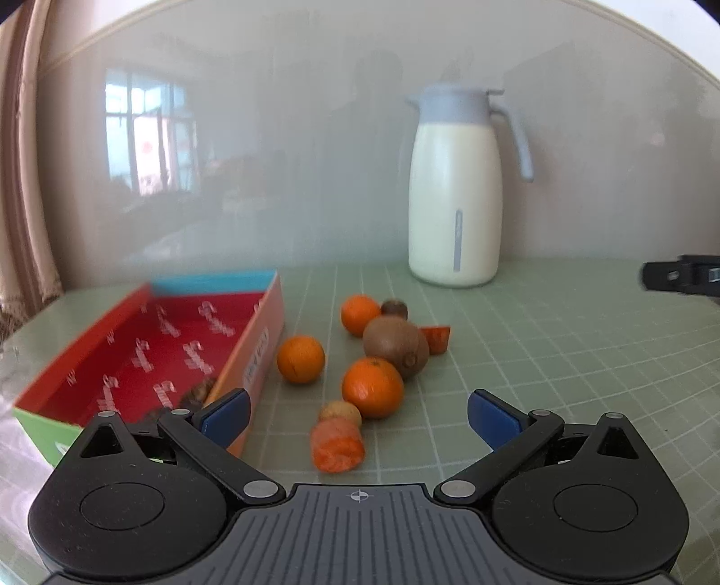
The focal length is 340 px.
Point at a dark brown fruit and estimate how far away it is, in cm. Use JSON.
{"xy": [391, 338], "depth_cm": 24.4}
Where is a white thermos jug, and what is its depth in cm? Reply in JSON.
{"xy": [456, 177], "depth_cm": 36.6}
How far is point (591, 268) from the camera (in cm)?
47.0
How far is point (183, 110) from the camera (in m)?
0.429
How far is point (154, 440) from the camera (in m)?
0.079
